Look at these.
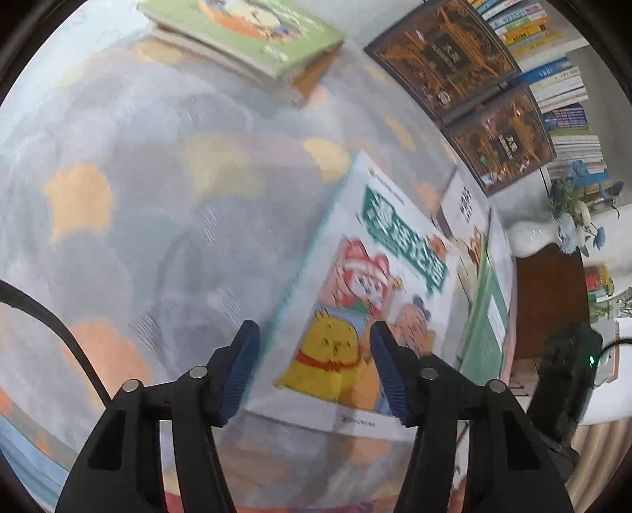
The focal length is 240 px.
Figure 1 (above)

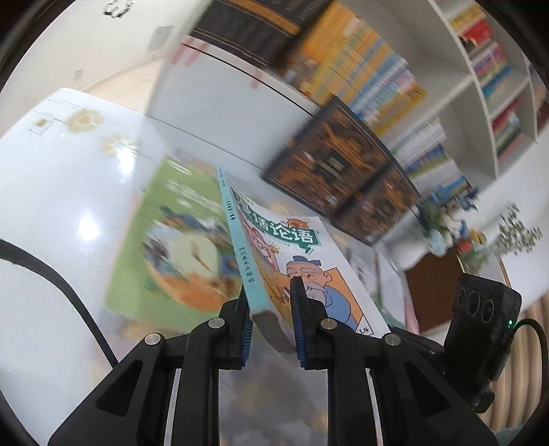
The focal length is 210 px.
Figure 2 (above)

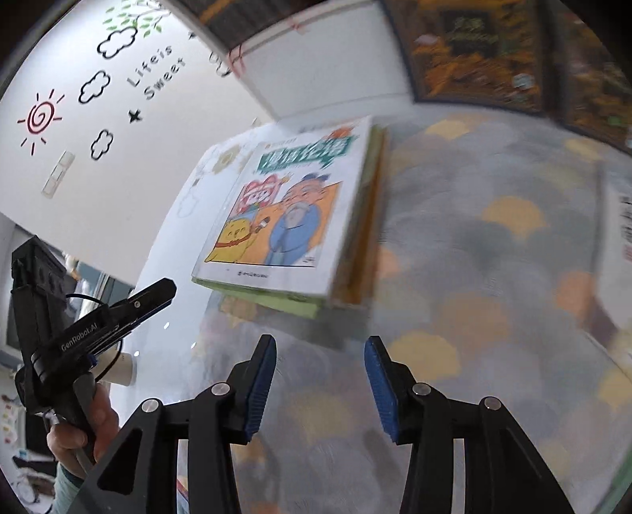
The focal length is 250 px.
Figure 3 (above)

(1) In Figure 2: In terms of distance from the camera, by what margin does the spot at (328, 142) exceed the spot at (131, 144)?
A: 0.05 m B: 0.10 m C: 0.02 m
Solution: B: 0.10 m
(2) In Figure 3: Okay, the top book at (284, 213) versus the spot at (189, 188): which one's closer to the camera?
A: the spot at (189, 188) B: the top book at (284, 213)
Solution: B: the top book at (284, 213)
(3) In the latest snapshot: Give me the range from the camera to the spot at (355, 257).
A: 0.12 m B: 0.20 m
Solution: B: 0.20 m
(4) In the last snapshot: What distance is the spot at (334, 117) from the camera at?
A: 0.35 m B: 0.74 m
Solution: A: 0.35 m
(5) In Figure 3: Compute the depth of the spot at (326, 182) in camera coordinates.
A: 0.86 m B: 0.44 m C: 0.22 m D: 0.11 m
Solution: C: 0.22 m
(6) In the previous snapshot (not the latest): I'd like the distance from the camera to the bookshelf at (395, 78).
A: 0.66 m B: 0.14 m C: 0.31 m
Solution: C: 0.31 m
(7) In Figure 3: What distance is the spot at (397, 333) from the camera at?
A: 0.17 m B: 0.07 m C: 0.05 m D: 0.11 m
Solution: A: 0.17 m
